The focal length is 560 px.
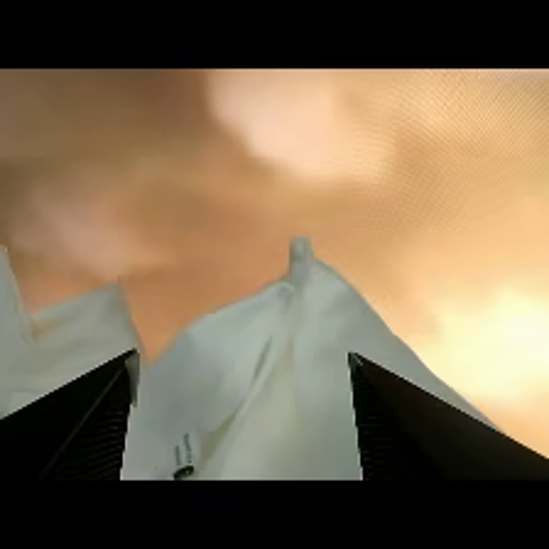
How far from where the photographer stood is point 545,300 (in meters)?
0.25

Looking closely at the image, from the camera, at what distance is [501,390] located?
0.852 ft

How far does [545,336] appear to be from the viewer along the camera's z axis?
25.0cm
